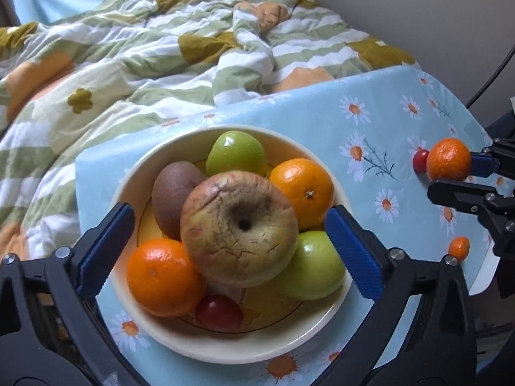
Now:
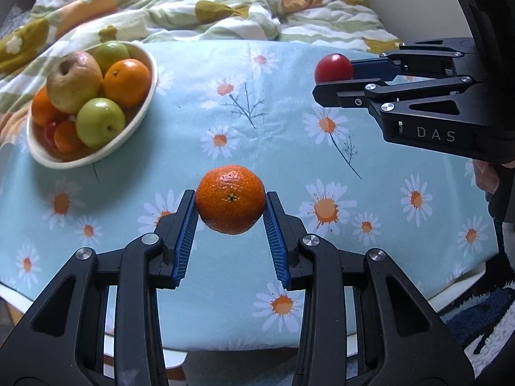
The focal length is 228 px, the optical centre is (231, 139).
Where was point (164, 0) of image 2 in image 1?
[129, 44]
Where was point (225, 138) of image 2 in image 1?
[388, 201]
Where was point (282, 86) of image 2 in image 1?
[384, 131]
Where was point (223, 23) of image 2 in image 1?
[231, 60]
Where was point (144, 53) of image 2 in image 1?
[279, 140]
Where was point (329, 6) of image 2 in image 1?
[295, 16]
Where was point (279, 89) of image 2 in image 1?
[385, 135]
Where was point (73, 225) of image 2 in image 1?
[313, 368]
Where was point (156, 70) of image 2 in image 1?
[319, 161]
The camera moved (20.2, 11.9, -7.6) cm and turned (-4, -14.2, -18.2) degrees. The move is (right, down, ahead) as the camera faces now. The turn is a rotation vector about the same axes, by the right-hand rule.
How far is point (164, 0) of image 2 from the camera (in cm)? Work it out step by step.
Same point in image 1: (129, 44)
Lens distortion: too large to triangulate
Estimated depth ≈ 69.6 cm
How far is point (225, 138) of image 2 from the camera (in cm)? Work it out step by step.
Same point in image 1: (388, 201)
Lens distortion: too large to triangulate
Estimated depth ≈ 24.3 cm
